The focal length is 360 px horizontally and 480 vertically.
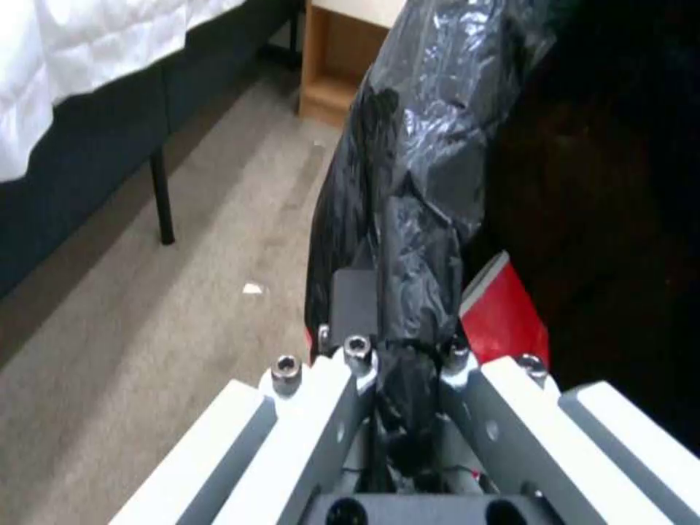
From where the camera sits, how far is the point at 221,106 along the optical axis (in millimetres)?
1129

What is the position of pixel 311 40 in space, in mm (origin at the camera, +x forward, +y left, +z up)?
(1116, 116, 522)

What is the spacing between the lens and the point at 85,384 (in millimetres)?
520

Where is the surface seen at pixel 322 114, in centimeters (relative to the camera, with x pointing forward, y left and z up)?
(120.2, 8.7, 37.2)

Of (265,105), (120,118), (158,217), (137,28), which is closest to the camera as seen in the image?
(137,28)

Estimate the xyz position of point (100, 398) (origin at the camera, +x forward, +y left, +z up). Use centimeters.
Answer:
(51.3, 36.1, -15.0)

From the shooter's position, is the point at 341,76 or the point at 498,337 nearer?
the point at 498,337

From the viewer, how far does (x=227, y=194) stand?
863mm

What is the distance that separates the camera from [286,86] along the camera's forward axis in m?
1.33

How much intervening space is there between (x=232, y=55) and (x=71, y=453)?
0.66m

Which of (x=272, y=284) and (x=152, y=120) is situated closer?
(x=152, y=120)

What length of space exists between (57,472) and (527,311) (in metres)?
0.57

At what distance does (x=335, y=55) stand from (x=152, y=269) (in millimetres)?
991

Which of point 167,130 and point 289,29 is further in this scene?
point 289,29

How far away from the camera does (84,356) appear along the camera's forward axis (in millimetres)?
545

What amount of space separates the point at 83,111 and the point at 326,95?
0.86 m

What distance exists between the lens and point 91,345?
559mm

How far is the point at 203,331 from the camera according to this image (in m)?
0.62

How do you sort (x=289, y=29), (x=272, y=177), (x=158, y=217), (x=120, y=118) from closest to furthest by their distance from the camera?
(x=120, y=118)
(x=158, y=217)
(x=272, y=177)
(x=289, y=29)

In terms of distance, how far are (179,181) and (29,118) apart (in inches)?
22.57

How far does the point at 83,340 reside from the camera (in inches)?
22.02

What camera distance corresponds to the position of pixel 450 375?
95 mm

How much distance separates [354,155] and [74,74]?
36.4 centimetres
